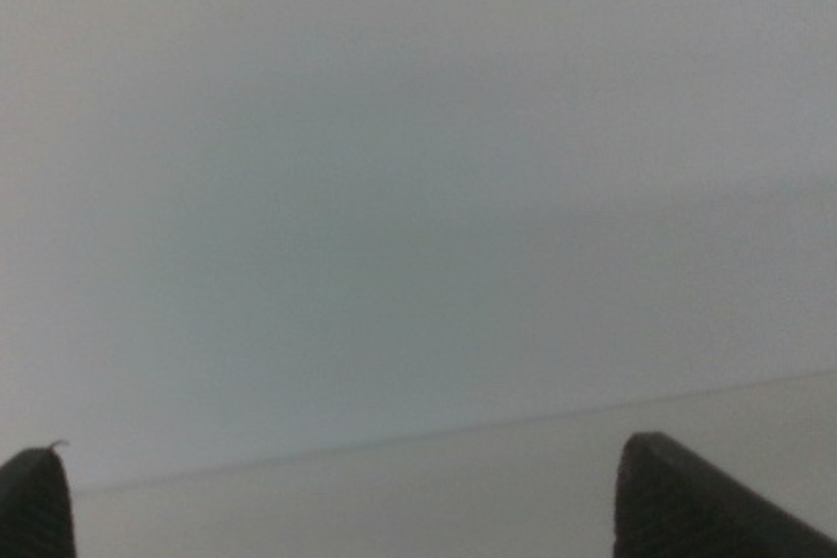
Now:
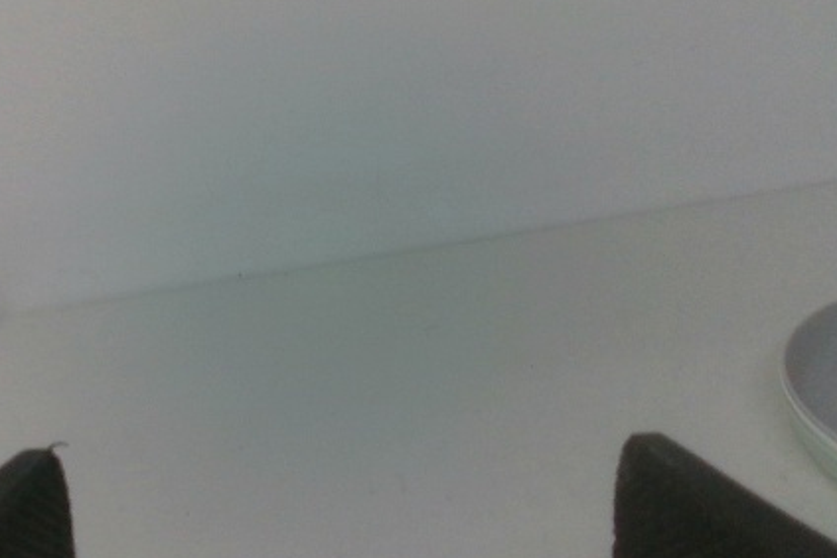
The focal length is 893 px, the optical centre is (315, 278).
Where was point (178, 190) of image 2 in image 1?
[13, 428]
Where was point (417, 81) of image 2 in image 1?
[271, 329]
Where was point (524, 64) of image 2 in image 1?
[375, 315]
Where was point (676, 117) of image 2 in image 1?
[513, 361]
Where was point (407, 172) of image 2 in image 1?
[256, 409]
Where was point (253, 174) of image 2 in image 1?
[96, 413]
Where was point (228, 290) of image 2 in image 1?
hidden
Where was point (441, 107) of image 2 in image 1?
[293, 352]
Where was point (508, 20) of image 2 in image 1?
[363, 278]
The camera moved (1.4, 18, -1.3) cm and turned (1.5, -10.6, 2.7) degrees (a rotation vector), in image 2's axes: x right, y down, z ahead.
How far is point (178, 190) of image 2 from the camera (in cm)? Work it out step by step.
Same point in image 1: (13, 428)
Lens distortion: small
With the camera's turn undone = (13, 428) rotated by (-1.5, 10.6, -2.7) degrees = (195, 455)
Parallax in y = 455 - 190 = 265 px
Pixels from centre = 455 - 278 = 177 px
Depth = (focal length * move down - pixels from centre * move ahead) / parallax = (893 * 18 - 177 * (-1.3)) / 265 = (16074 - (-230.1)) / 265 = 16304.1 / 265 = 61.5 cm
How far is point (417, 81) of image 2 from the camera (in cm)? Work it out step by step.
Same point in image 1: (271, 329)
Lens distortion: small
With the camera's turn undone = (271, 329) rotated by (-1.5, 10.6, -2.7) degrees = (440, 351)
Parallax in y = 351 - 81 = 270 px
Pixels from centre = 351 - 278 = 73 px
Depth = (focal length * move down - pixels from centre * move ahead) / parallax = (893 * 18 - 73 * (-1.3)) / 270 = (16074 - (-94.9)) / 270 = 16168.9 / 270 = 59.9 cm
